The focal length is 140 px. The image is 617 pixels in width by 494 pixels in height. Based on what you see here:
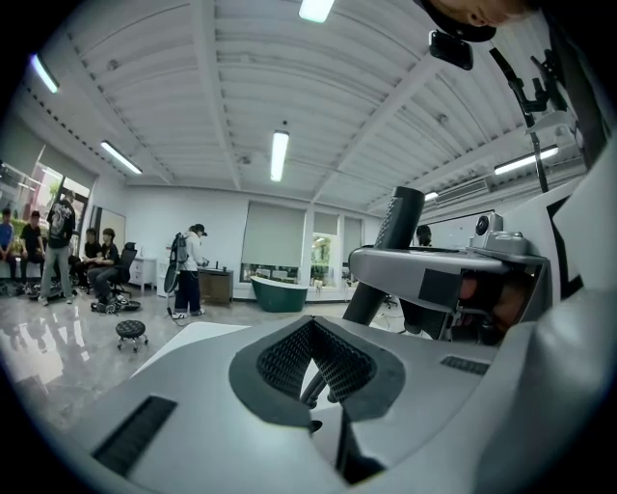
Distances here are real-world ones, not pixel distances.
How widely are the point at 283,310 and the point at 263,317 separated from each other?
542 mm

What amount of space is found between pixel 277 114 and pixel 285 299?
322.1 cm

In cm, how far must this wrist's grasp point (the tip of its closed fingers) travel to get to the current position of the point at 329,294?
413.5

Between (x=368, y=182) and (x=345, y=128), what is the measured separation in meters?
1.573

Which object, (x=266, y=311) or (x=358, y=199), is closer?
(x=266, y=311)

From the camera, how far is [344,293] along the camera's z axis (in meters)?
4.130

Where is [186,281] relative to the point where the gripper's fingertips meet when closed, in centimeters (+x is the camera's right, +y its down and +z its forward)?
(-191.6, 51.0, 169.8)

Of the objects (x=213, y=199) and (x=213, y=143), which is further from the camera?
(x=213, y=199)

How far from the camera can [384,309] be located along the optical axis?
129.95 inches

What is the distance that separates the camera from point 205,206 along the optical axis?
3.154m

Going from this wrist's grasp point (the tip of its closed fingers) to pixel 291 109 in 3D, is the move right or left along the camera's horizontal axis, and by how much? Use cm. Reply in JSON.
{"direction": "left", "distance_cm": 24.5}

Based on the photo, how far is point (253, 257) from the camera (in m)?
3.549

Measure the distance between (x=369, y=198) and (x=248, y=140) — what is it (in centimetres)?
324.6

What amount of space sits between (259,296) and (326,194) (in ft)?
9.991

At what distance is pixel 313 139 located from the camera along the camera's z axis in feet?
6.397

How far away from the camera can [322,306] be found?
11.708 ft

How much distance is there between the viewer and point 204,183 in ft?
9.806

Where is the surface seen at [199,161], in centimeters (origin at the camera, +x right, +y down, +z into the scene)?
(-230.6, -172.3, 233.3)

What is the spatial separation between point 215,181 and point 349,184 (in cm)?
327.3

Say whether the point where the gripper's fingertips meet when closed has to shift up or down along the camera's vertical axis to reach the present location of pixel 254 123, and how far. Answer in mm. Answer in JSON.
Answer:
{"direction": "up", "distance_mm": 1763}

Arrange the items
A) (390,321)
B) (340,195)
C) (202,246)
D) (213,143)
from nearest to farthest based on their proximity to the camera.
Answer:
1. (213,143)
2. (390,321)
3. (202,246)
4. (340,195)

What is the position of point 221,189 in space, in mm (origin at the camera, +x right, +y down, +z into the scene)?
(-2319, -1435, 3306)

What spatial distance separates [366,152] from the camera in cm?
210.6

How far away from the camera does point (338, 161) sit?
242.6 cm

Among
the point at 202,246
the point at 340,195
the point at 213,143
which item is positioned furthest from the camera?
the point at 340,195

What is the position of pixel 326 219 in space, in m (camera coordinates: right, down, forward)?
(0.469, -0.754, 4.283)

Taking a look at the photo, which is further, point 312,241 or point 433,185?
point 312,241
